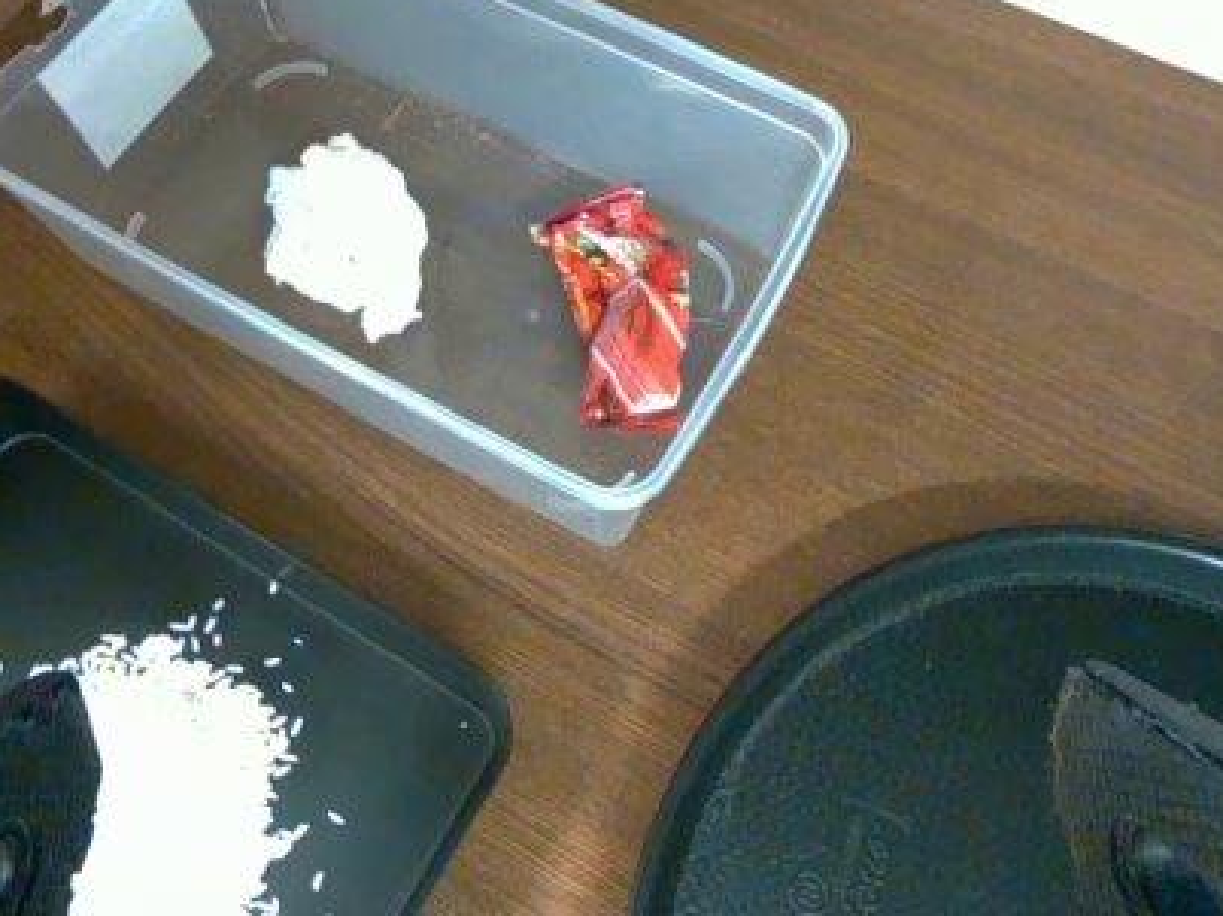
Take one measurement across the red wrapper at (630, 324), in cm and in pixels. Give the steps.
Physical size ≈ 10.9 cm
Edge pixels: (598, 198), (658, 430)
Size in the image = √((658 − 598)² + (430 − 198)²) = 240 px
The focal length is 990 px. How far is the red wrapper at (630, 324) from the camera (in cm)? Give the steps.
Depth = focal length × physical size ÷ size in the image = 990 × 10.9 ÷ 240 = 45.0 cm
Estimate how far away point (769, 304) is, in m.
0.342
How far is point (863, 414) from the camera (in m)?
0.434
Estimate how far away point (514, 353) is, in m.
0.440
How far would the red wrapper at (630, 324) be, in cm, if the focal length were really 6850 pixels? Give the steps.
Depth = focal length × physical size ÷ size in the image = 6850 × 10.9 ÷ 240 = 311.1 cm
